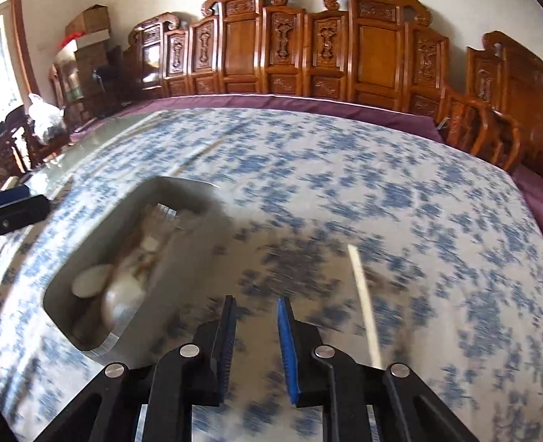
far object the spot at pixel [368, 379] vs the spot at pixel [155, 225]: the spot at pixel [155, 225]
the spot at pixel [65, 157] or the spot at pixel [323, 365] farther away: the spot at pixel [65, 157]
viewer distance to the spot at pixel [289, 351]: 80 millimetres
